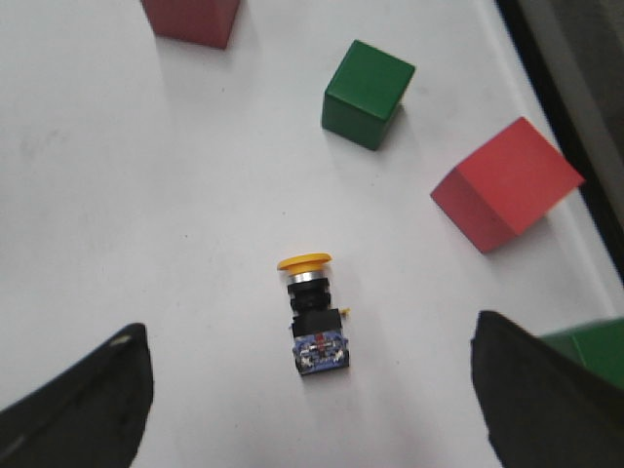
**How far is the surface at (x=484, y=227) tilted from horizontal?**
90°

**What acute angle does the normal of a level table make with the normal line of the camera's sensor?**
12°

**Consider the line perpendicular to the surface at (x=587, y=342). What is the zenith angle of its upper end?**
9°

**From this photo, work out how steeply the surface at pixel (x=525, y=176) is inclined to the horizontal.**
2°

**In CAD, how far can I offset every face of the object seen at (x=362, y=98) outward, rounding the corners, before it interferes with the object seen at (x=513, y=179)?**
5.0 cm

